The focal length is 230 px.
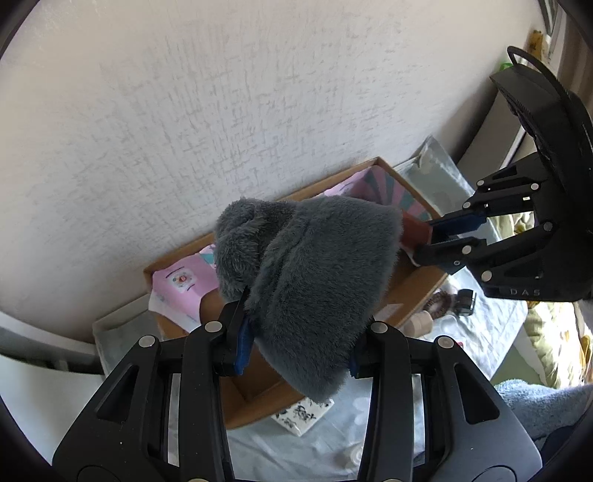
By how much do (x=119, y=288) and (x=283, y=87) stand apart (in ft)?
0.88

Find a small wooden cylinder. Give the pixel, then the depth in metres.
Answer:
(418, 323), 0.253 metres

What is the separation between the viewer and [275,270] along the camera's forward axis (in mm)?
97

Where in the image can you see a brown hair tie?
[440, 302]

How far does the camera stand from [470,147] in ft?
1.42

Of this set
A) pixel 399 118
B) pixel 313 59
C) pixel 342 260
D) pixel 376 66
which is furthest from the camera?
pixel 399 118

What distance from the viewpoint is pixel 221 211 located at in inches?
8.39

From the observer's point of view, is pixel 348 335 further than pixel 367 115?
No

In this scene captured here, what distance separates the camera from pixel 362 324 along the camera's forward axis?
0.08 metres

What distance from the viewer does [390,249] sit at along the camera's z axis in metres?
0.09

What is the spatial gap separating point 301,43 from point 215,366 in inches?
7.51

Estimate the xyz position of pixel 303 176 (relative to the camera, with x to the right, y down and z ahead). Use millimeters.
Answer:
(9, -67, 246)

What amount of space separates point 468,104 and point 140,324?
733mm

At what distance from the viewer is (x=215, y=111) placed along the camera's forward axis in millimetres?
133

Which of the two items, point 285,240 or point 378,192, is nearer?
point 285,240

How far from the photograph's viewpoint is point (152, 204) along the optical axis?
6.26 inches

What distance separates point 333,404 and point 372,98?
1.190ft

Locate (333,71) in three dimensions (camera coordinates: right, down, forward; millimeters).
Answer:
(31, -139, 151)

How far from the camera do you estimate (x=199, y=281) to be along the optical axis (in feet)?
0.81
